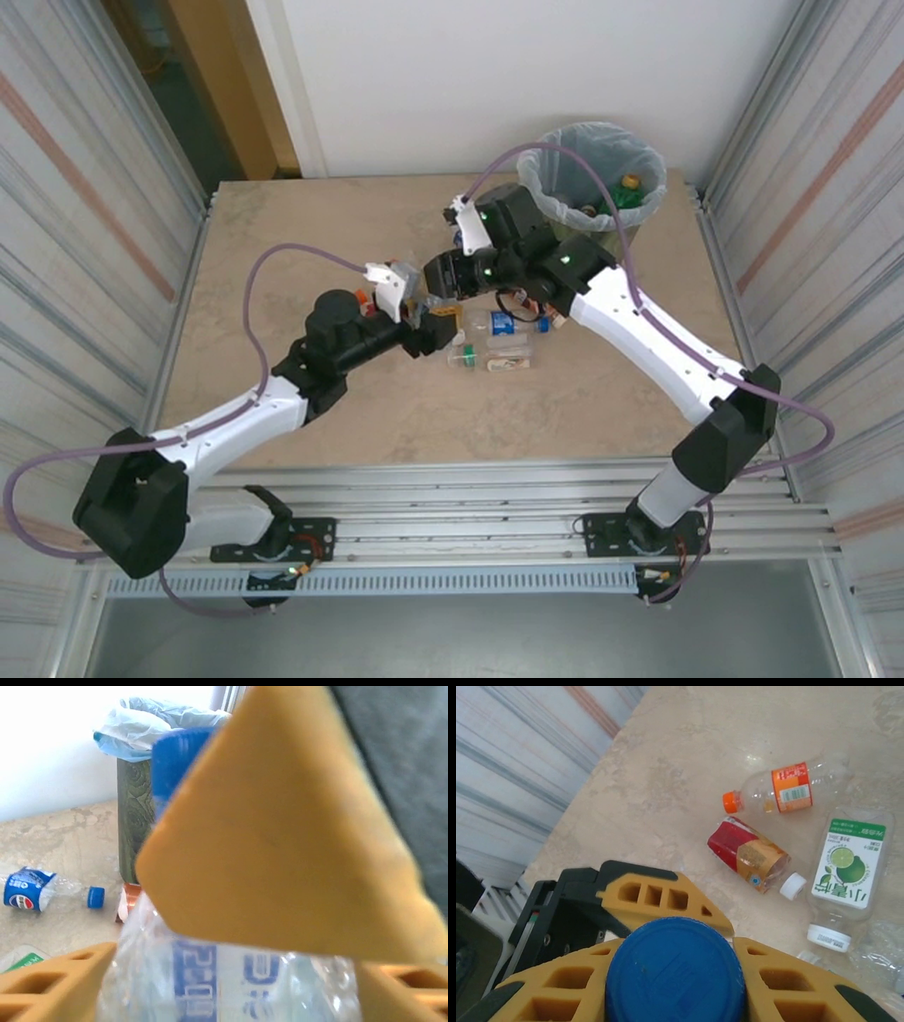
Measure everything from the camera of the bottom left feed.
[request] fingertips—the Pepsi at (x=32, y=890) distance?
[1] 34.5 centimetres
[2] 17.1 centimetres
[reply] [1]
